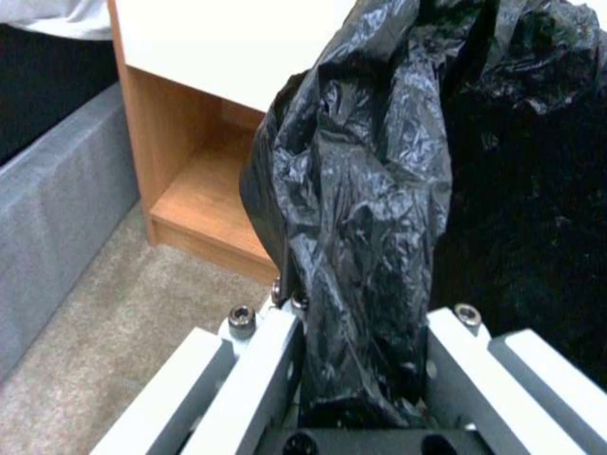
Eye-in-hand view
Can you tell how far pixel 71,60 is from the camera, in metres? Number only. 0.481
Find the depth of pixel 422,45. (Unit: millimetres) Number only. 121
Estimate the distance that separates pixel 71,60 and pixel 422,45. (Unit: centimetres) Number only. 56.5
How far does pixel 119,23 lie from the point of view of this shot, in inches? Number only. 16.1
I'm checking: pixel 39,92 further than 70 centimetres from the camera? no
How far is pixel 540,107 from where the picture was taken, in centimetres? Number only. 16.0
